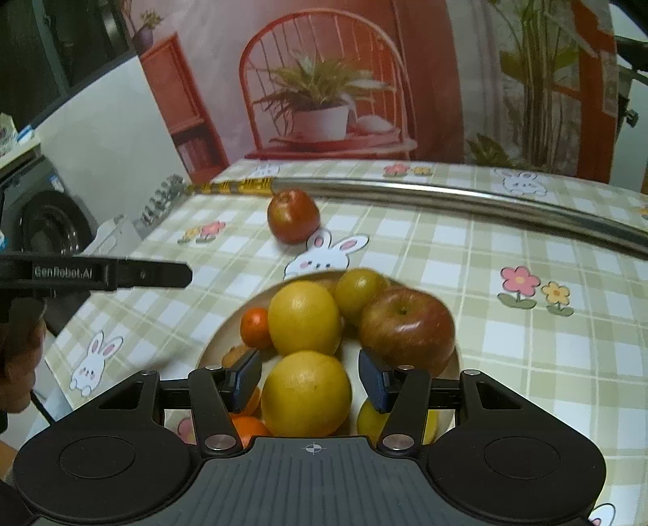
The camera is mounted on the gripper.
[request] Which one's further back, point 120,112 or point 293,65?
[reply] Point 120,112
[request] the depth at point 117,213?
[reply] Approximately 129.8 cm
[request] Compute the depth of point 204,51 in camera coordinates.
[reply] Approximately 57.8 cm
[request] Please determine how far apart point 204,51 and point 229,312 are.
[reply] Approximately 71.4 cm
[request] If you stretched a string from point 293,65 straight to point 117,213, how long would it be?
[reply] Approximately 121.1 cm
